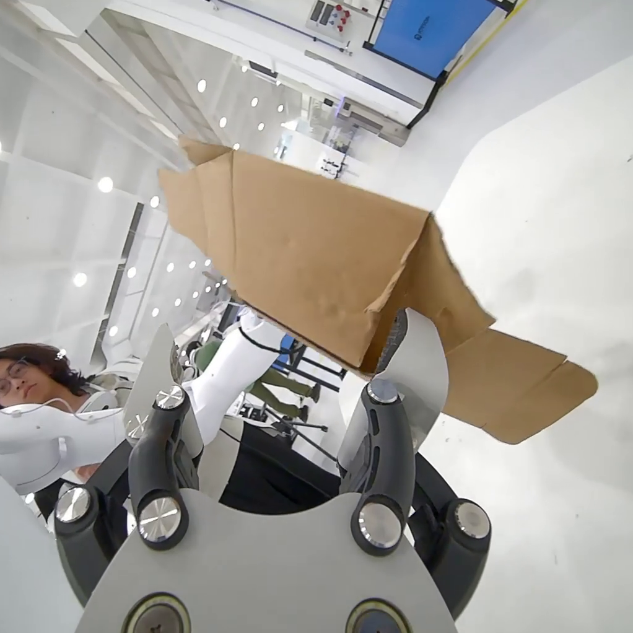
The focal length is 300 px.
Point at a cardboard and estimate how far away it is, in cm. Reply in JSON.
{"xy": [328, 257], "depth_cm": 12.7}
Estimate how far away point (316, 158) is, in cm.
499.8
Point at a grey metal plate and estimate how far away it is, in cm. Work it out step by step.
Position in the image: (281, 584)
Edges: (106, 571), (426, 571)
Size in pixels = 426 - 106 = 320 px
True size: about 5.8 cm
Depth = focal length * true size / size in pixels = 300 * 5.8 / 320 = 5.4 cm
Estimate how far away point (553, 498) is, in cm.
18.9
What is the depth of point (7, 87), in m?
2.31
